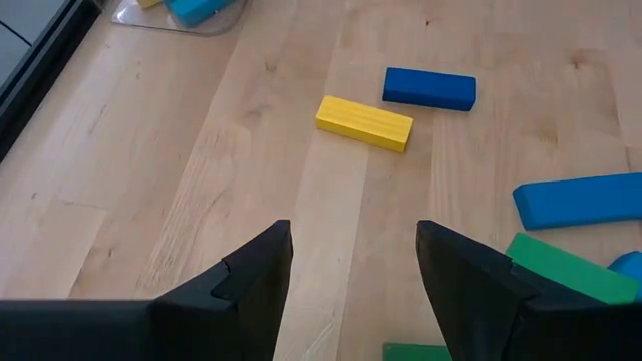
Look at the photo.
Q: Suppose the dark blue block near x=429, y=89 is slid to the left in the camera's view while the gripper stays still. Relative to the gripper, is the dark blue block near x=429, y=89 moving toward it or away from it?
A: toward it
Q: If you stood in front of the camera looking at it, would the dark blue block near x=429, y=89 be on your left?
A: yes
